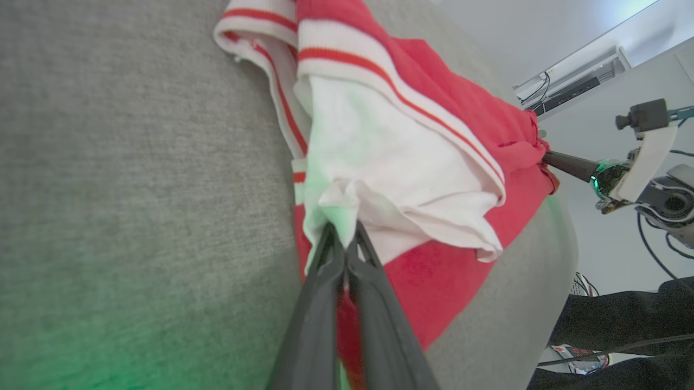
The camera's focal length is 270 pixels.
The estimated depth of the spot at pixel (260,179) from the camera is 10.0 cm.
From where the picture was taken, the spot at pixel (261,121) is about 10.9 cm away.
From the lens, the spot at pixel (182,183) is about 8.5 cm away.
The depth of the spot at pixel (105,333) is 6.4 cm.
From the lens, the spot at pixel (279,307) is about 9.0 cm away.
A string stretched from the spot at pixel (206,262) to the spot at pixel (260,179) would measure 3.4 cm.
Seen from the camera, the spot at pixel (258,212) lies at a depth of 9.6 cm.
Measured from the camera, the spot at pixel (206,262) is 8.2 cm away.
